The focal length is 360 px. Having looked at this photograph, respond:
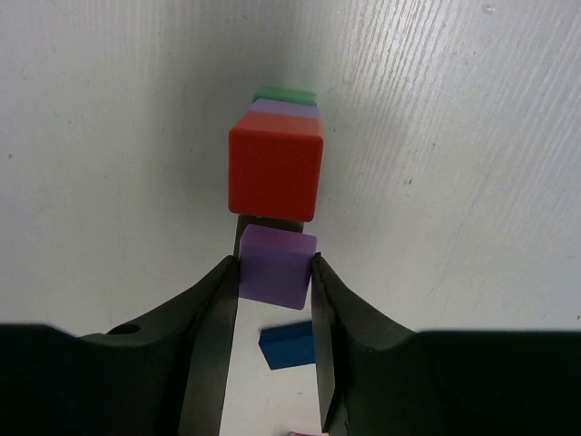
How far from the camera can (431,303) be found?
9.61 inches

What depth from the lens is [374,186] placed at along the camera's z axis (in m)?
0.21

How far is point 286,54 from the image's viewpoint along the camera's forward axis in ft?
0.59

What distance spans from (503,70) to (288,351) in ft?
0.71

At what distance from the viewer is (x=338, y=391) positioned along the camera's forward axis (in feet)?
0.23

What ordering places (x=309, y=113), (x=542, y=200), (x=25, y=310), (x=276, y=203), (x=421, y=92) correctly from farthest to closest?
(x=25, y=310), (x=542, y=200), (x=421, y=92), (x=309, y=113), (x=276, y=203)

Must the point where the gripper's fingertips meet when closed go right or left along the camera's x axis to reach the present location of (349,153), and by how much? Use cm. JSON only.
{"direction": "right", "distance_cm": 3.9}

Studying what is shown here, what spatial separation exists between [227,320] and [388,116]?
13.6 cm

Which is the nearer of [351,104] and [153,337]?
[153,337]

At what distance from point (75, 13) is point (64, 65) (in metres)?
0.03

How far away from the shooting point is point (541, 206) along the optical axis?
206 mm

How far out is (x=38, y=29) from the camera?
183 millimetres

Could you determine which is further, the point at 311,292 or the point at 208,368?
the point at 311,292

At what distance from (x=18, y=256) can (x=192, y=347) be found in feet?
0.82

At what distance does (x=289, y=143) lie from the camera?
0.362 feet

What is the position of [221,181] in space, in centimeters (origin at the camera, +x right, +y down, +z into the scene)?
(-4.1, -2.5, 21.4)

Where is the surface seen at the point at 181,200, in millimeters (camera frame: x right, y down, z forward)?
(-69, -14, 222)

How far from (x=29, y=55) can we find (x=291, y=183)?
0.18 meters

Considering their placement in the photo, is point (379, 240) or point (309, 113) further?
point (379, 240)

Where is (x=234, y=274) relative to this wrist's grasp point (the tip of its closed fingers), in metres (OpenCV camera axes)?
(-0.014, 0.002, -0.018)

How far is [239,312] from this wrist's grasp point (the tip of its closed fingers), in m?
0.13

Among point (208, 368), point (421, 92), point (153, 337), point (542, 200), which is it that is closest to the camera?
point (153, 337)

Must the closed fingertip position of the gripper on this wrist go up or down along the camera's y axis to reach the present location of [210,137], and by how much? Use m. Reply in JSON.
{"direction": "up", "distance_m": 0.065}

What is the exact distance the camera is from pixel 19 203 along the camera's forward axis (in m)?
0.23

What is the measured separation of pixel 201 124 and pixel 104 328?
0.615ft

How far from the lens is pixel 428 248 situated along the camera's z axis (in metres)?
0.22

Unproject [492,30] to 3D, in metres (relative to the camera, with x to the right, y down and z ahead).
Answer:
(0.096, -0.092, 0.168)
